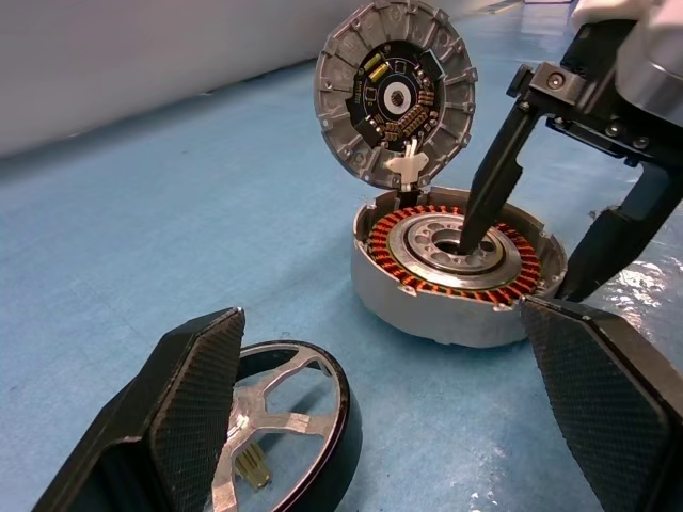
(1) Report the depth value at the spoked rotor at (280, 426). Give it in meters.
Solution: 0.131 meters
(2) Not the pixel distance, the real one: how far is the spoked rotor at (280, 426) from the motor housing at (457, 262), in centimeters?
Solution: 10.1 centimeters
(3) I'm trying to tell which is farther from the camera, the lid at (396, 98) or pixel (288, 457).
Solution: The lid at (396, 98)
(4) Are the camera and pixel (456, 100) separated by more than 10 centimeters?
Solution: Yes
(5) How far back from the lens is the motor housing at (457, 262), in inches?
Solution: 7.2 inches
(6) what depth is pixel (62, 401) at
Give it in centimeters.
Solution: 18.5 centimeters
